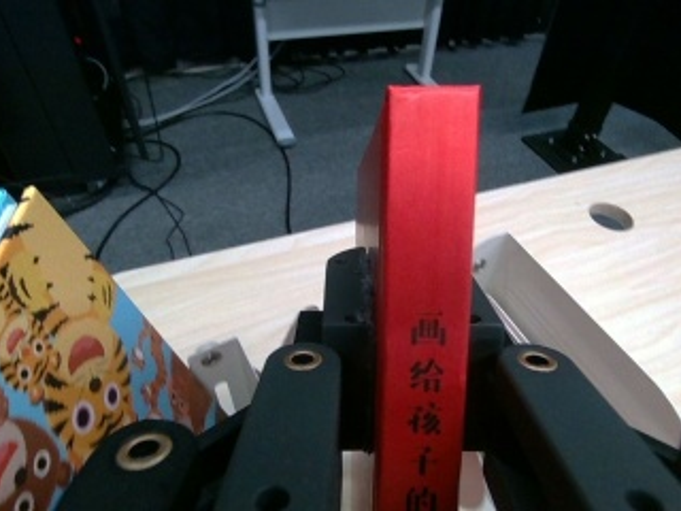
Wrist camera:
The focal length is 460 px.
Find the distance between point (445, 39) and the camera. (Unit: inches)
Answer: Point (445, 39) sits about 96.7 inches away.
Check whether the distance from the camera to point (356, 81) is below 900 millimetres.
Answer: Nope
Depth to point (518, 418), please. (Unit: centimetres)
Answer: Around 6.3 centimetres.
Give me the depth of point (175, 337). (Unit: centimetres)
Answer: It's about 39.6 centimetres away.
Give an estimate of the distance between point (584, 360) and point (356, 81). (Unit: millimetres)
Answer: The distance is about 2099 millimetres.
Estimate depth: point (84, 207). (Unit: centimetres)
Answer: Point (84, 207) sits about 148.1 centimetres away.
